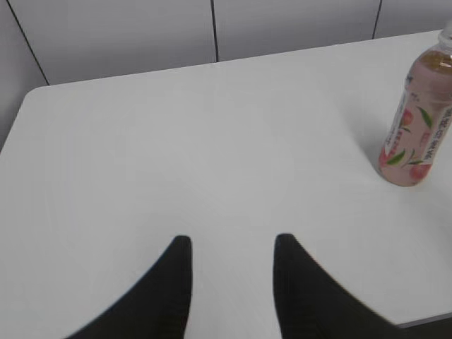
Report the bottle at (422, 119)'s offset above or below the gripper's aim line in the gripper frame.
Move the gripper 1.0 inches down.
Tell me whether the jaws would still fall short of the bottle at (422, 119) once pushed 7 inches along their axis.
Yes.
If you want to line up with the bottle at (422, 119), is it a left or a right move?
It's right for the bottle at (422, 119).
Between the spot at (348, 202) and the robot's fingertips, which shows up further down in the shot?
The robot's fingertips are further down in the shot.
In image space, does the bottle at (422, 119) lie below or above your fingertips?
The bottle at (422, 119) appears above the fingertips in the picture.
